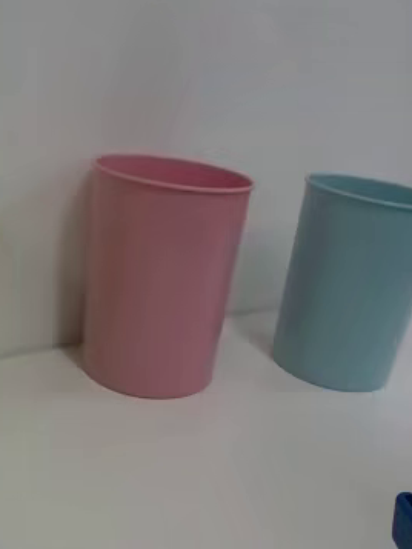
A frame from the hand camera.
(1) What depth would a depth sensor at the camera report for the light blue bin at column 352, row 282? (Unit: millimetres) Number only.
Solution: 660
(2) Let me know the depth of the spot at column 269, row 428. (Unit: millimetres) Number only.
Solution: 594
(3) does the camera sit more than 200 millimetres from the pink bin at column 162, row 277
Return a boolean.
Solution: true
